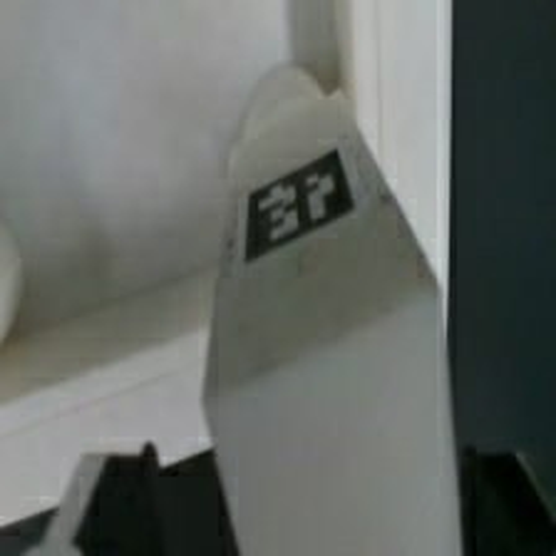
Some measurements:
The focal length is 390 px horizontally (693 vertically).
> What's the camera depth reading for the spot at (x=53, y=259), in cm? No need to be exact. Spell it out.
fourteen centimetres
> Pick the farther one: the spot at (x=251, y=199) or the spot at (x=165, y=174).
the spot at (x=165, y=174)
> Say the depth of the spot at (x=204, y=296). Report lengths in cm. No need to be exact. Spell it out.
fourteen centimetres
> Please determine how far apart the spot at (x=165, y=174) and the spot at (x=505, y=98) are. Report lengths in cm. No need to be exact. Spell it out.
thirteen centimetres
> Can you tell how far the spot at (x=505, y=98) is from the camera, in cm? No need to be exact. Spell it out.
fifteen centimetres
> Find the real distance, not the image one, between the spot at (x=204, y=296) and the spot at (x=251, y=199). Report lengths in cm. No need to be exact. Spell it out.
six centimetres
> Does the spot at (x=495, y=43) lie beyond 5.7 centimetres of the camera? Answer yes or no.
yes
